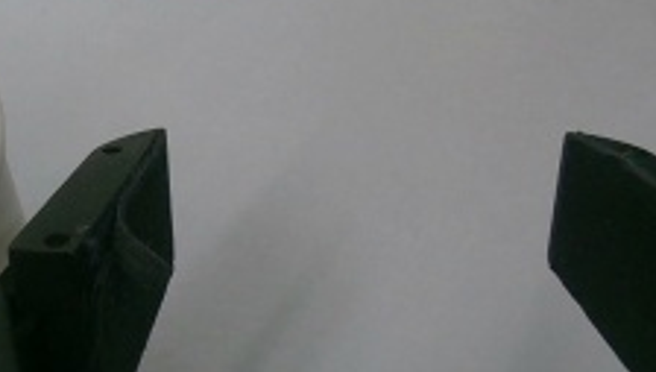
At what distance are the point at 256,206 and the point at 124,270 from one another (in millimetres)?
103

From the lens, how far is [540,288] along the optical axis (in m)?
0.188

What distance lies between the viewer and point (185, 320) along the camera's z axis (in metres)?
0.163

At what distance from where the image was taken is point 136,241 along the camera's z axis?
0.281ft

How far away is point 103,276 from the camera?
74mm

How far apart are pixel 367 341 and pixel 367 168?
2.13 inches

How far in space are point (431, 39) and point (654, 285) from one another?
0.528 ft

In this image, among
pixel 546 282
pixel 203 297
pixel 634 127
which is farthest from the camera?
pixel 634 127

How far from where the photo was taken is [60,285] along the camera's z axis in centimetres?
7.0

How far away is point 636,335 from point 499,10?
18.2 centimetres

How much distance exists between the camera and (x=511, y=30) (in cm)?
24.0

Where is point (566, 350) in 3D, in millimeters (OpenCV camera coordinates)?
(66, 45, 180)

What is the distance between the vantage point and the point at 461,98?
0.718 feet

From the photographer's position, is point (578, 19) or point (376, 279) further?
point (578, 19)

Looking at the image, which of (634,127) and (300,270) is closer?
(300,270)

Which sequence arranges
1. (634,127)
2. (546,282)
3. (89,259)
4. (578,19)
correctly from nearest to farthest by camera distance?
(89,259) < (546,282) < (634,127) < (578,19)

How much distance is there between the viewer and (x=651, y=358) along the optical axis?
84 mm

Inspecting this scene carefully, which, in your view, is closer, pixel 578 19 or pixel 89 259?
pixel 89 259

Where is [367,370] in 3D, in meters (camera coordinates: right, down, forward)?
(0.010, 0.047, 0.166)

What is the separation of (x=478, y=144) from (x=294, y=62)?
0.067 m

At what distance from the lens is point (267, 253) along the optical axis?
177mm

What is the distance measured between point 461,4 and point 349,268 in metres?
0.120

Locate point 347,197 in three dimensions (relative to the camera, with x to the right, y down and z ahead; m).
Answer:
(0.005, 0.003, 0.191)
